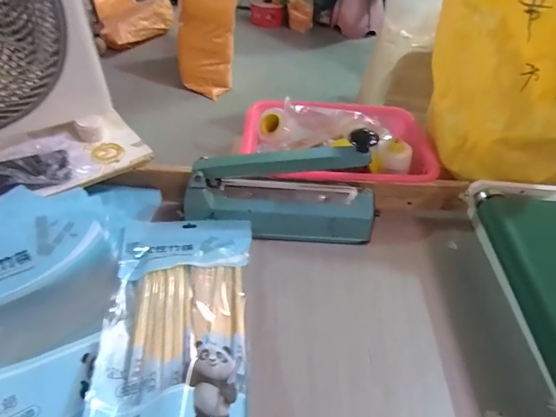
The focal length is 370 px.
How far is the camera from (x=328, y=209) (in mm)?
590

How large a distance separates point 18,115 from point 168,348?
1.437 ft

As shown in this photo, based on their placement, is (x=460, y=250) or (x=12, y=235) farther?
(x=460, y=250)

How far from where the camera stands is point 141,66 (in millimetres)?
2033

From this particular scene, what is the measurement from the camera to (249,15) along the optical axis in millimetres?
2617

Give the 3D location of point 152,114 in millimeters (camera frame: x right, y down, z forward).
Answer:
(-689, -516, 2082)

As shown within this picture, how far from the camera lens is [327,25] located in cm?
266.7

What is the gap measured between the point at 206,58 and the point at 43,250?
60.35 inches

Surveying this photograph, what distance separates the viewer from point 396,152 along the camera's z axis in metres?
0.694

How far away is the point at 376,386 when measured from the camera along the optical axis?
0.463m

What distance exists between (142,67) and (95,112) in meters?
1.521

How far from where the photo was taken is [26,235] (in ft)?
1.693

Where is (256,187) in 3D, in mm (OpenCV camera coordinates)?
(-34, -33, 596)

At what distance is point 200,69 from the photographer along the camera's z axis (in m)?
1.852

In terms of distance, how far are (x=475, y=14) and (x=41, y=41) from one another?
2.187ft

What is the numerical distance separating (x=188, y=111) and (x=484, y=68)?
1.818 m

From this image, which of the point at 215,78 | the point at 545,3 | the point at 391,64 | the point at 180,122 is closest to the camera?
the point at 545,3

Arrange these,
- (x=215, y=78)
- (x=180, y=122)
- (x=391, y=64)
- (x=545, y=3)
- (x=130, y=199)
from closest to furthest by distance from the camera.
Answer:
(x=545, y=3)
(x=130, y=199)
(x=391, y=64)
(x=215, y=78)
(x=180, y=122)

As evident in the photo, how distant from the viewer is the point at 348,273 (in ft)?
1.886

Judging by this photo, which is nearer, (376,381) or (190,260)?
(376,381)

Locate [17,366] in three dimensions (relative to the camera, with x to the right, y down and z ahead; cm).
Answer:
(-29.4, 17.9, 43.4)

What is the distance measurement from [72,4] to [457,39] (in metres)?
0.608

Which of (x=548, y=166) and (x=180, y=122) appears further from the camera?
(x=180, y=122)
